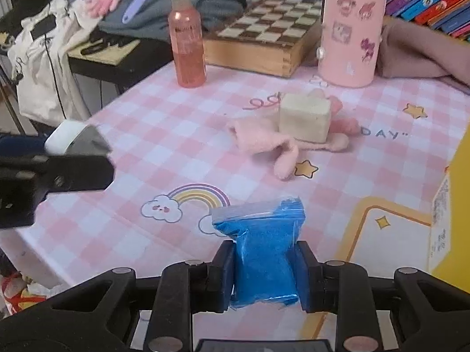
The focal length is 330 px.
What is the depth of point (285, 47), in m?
0.444
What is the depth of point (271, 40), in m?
0.462
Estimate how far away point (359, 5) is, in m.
0.371
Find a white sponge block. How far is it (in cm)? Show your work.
Pixel: (304, 115)
Opposite edges: (279, 113), (329, 122)
Span in the image = √((329 - 279)² + (122 - 113)²) = 51 px
True span ≈ 5.3 cm
Distance from the camera = focal length × true span / span in the image = 330 × 5.3 / 51 = 34.3 cm
